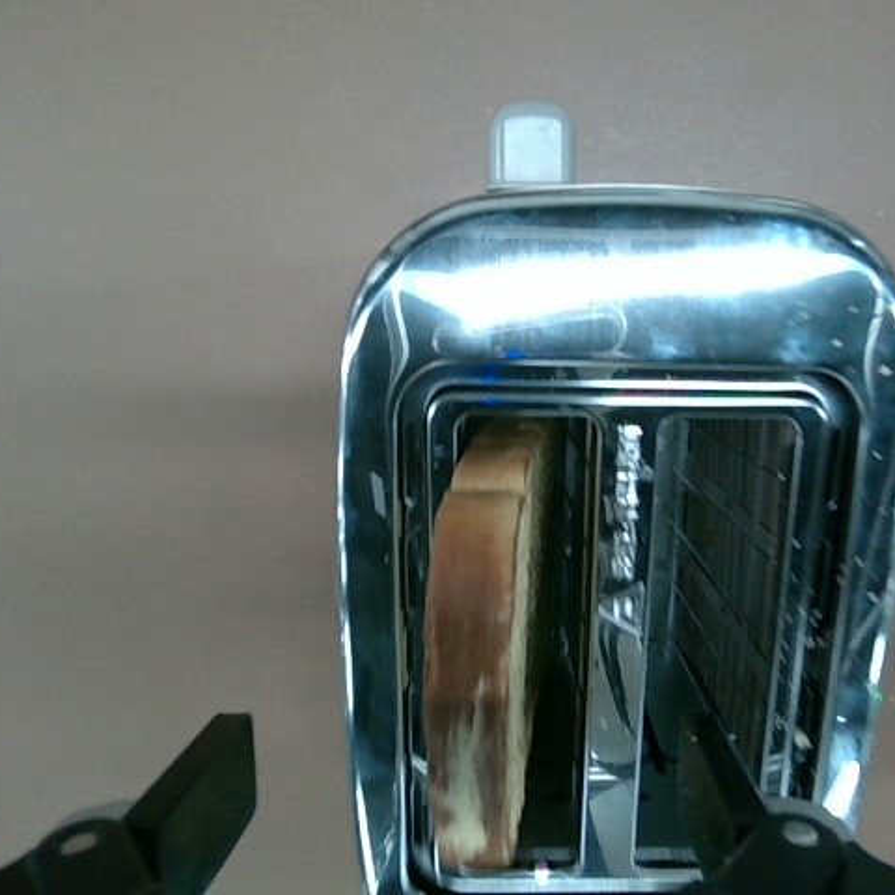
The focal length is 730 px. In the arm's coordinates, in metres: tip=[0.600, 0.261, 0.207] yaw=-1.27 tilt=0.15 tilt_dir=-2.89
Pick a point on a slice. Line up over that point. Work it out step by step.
Slice: pixel (485, 633)
Going straight down, the gripper lands at: (469, 728)
Gap right in the image ≈ 0.004 m
Gap up in the image ≈ 0.028 m
Image right, in the arm's axes = (cos(yaw), sin(yaw)) = (cos(-1.27), sin(-1.27)) = (0.296, -0.955)
Image up, in the arm's axes = (-sin(yaw), cos(yaw)) = (0.955, 0.296)
Move = gap right · image right + gap up · image up = 0.004 · (0.296, -0.955) + 0.028 · (0.955, 0.296) = (0.028, 0.004) m
Target = tip + move = (0.600, 0.261) + (0.028, 0.004) = (0.628, 0.265) m
Distance to move = √(0.028² + 0.004²) = 0.028 m
Lined up to begin with (within 0.02 m)? 0.028 ≥ 0.02, so no
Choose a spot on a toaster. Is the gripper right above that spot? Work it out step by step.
Toaster: pixel (709, 344)
Going straight down, the gripper lands at: (469, 728)
Gap right in the image ≈ 0.059 m
Gap up in the image ≈ 0.083 m
Image right, in the arm's axes = (cos(yaw), sin(yaw)) = (cos(-1.27), sin(-1.27)) = (0.296, -0.955)
Image up, in the arm's axes = (-sin(yaw), cos(yaw)) = (0.955, 0.296)
Move = gap right · image right + gap up · image up = 0.059 · (0.296, -0.955) + 0.083 · (0.955, 0.296) = (0.097, -0.032) m
Target = tip + move = (0.600, 0.261) + (0.097, -0.032) = (0.697, 0.229) m
Distance to move = √(0.097² + (-0.032)²) = 0.102 m
Lined up (within 0.02 m)? 0.102 ≥ 0.02, so no
